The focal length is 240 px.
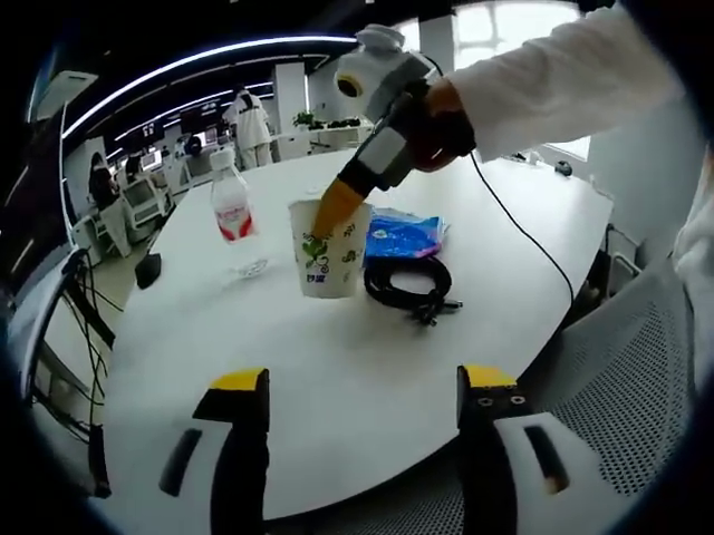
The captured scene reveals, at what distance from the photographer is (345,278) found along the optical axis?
0.645 ft

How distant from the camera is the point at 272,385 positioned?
184mm

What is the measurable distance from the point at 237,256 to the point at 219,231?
147 mm

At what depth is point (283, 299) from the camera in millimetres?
275

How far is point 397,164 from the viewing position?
5.91 inches

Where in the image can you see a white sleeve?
(558,78)

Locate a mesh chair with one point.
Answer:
[625,379]

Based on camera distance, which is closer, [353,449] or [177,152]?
[353,449]

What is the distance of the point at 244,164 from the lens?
2.380 m

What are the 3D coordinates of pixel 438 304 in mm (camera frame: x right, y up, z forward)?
(81, -42, 242)

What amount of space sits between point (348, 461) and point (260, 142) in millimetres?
2888

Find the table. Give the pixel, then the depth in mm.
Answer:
(335,368), 201 mm

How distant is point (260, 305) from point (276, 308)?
2.2cm

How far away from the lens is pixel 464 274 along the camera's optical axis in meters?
0.300

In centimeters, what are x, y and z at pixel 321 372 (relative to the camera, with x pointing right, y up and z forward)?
(-3.9, -9.8, 19.7)

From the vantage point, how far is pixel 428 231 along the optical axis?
0.312m

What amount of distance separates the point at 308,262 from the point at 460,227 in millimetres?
319

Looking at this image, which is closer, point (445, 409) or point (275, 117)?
point (445, 409)

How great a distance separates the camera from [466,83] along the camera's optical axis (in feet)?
0.441

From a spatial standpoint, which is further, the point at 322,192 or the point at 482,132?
the point at 322,192
